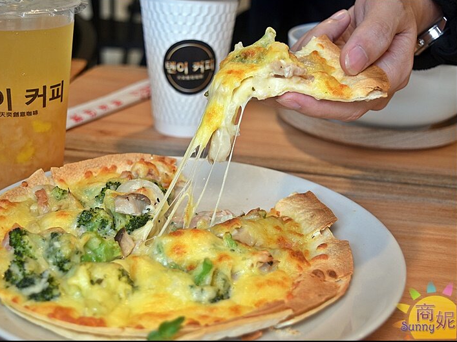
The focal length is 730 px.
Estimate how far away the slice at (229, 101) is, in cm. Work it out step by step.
Endpoints: (145, 235), (386, 76)
Actual size ≈ 18.9 cm
Size in the image = sqrt((386 - 145)^2 + (235 - 76)^2) = 289 px
Distance from the camera = focal length * actual size / size in the image = 730 * 18.9 / 289 = 47.7 cm
